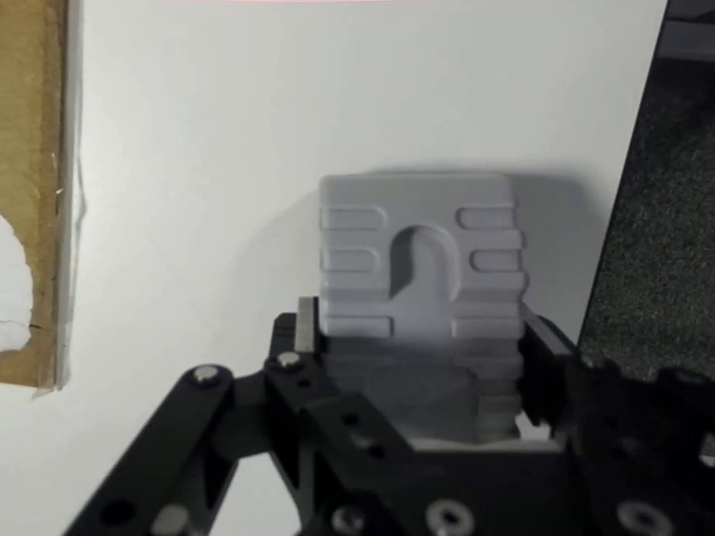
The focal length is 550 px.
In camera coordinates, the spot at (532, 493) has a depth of nine centimetres.
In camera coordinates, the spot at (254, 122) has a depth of nineteen centimetres.
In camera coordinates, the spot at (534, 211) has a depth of twenty centimetres.
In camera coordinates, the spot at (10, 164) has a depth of nineteen centimetres.
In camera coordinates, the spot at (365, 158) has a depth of twenty centimetres.
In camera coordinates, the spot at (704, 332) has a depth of one hundred eight centimetres.
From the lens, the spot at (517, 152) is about twenty centimetres away.
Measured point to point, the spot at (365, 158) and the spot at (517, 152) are five centimetres apart.
